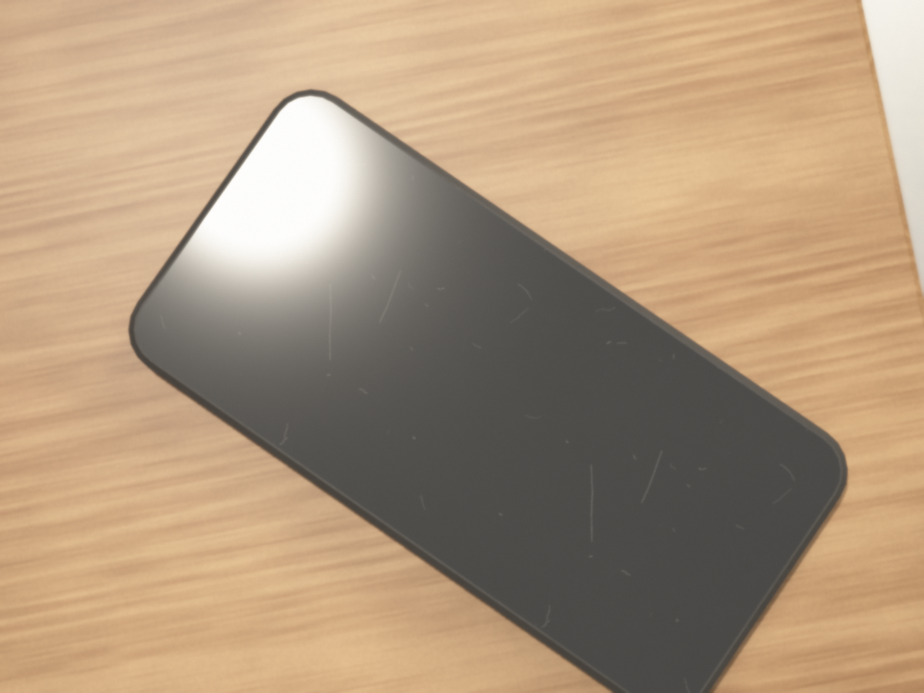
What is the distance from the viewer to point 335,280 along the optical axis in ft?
1.219

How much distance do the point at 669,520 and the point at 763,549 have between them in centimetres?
2.1

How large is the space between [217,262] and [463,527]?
0.079m

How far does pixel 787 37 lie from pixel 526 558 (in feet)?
0.429

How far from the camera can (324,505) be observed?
0.377 meters

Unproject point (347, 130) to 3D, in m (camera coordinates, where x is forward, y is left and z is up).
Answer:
(0.374, 0.025, 0.047)

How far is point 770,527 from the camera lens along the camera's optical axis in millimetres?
368

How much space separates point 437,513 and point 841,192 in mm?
115

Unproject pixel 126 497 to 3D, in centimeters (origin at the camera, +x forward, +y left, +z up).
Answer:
(37.7, 7.4, -3.3)

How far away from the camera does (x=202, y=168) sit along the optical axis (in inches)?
15.02

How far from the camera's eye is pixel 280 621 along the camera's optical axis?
1.230 ft

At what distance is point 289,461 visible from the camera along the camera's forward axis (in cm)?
37.0

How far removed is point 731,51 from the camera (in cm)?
38.3

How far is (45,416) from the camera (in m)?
0.378
